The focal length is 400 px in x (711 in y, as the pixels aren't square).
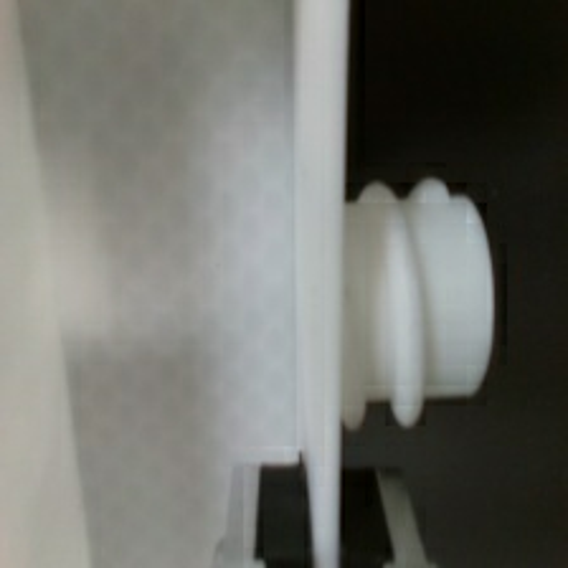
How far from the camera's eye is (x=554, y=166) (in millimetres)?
117
